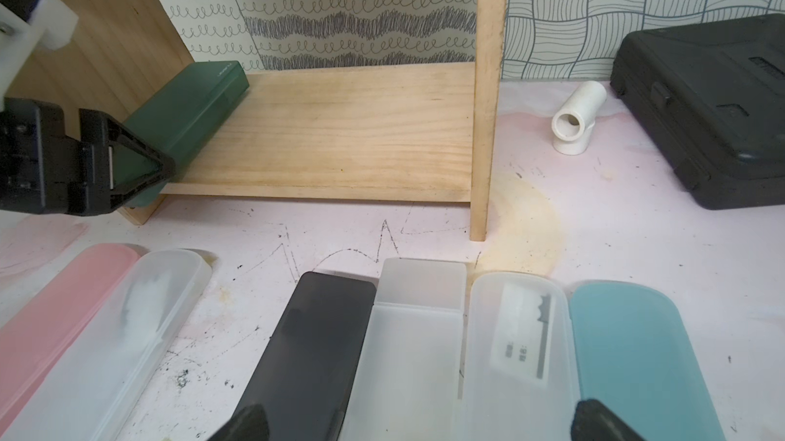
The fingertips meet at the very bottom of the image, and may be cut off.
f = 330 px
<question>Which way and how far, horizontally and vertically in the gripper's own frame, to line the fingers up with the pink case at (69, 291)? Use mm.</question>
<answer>330 millimetres left; 95 millimetres down.</answer>
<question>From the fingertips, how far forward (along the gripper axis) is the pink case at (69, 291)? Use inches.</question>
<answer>7.4 inches.</answer>
